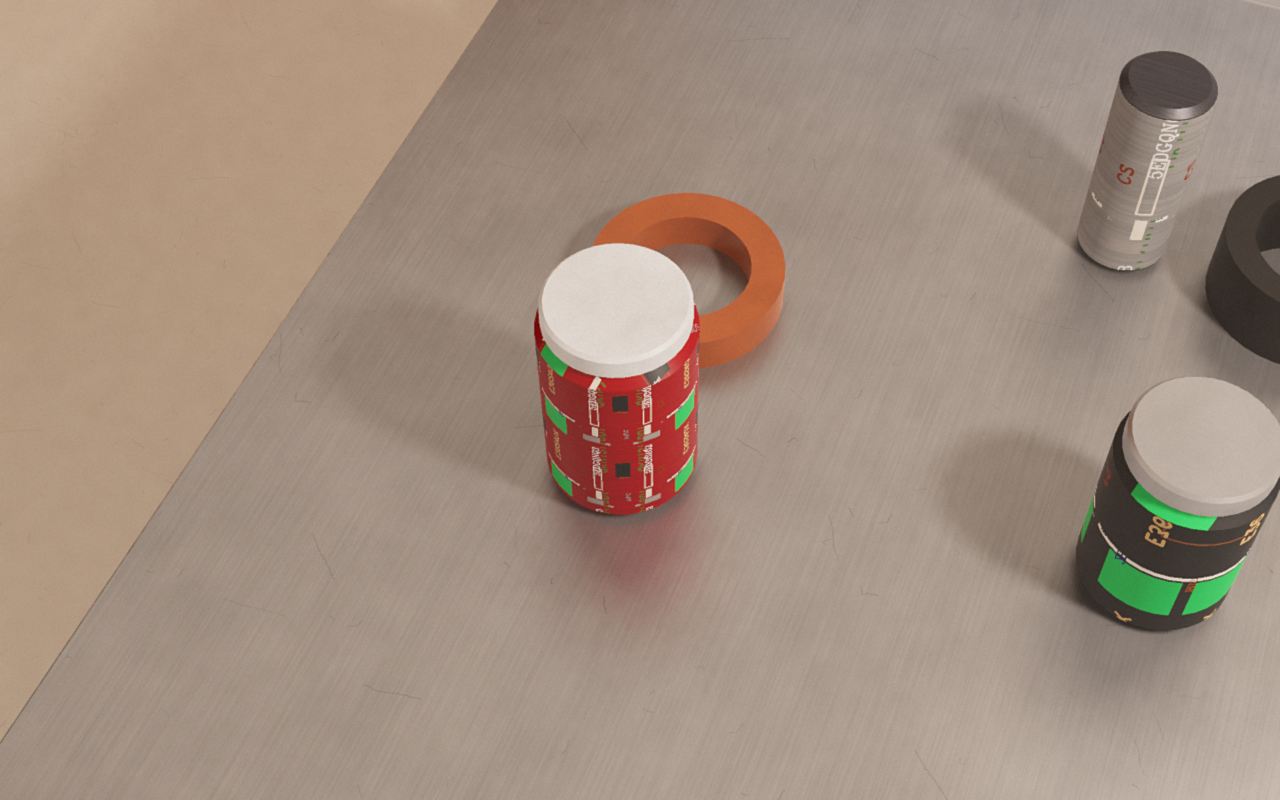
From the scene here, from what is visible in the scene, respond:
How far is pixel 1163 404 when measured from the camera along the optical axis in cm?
84.7

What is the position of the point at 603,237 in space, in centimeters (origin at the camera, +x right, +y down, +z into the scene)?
(-2.2, -9.6, 104.7)

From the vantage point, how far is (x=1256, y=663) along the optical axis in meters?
0.902

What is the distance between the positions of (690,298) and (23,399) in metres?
1.136

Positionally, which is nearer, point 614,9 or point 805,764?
point 805,764

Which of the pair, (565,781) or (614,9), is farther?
(614,9)

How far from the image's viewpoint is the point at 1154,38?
3.852ft

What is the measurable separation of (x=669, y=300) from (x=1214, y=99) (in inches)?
12.95

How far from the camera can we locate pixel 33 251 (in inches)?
75.51

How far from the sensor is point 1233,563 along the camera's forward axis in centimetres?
86.6

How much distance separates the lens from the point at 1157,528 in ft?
2.758

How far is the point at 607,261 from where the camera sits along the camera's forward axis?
2.907ft

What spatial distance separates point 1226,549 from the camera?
2.776 feet

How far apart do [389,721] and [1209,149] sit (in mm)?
623

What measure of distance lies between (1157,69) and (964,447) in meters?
0.232

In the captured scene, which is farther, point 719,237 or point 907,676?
point 719,237

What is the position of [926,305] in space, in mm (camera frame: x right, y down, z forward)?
(169, -56, 1043)
